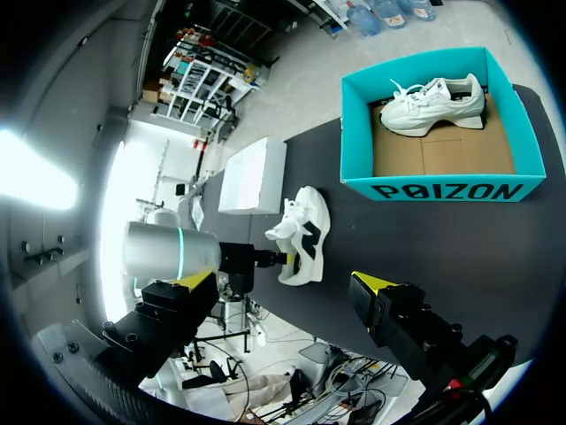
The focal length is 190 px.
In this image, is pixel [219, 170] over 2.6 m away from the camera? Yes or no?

yes

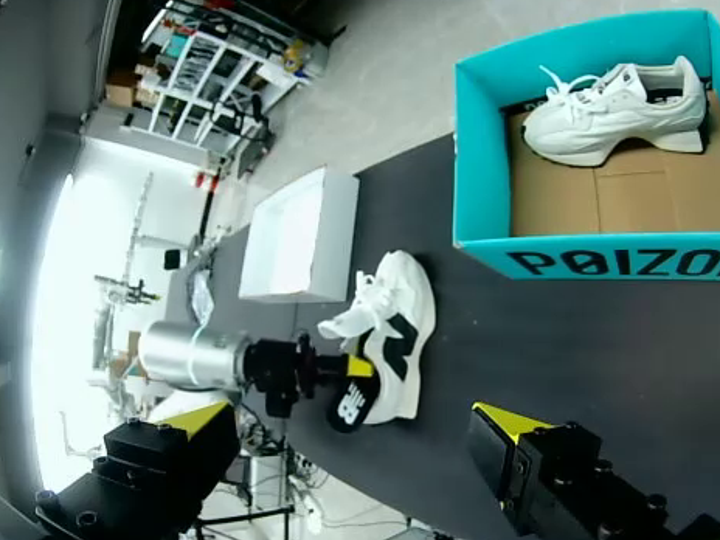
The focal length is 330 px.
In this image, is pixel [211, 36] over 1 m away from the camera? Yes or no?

yes

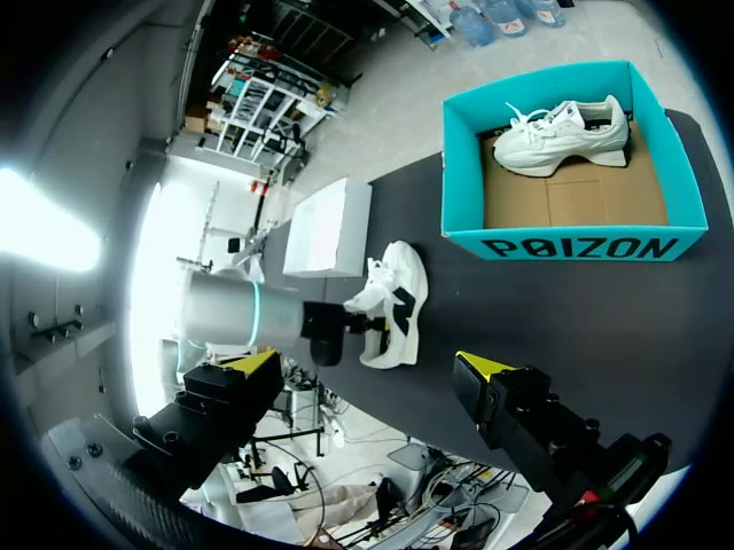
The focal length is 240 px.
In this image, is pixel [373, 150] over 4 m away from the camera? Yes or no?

no

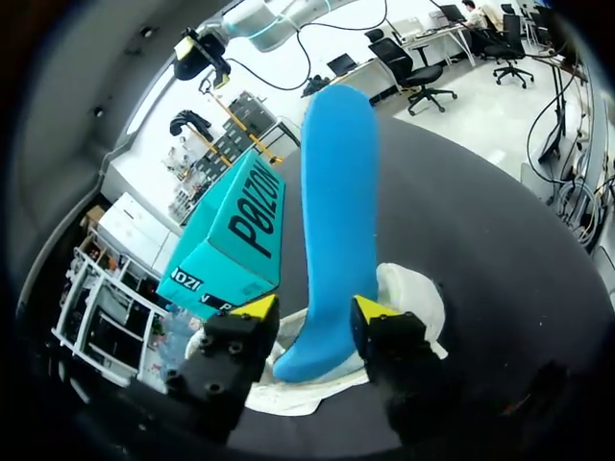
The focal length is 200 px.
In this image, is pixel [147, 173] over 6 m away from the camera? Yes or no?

no

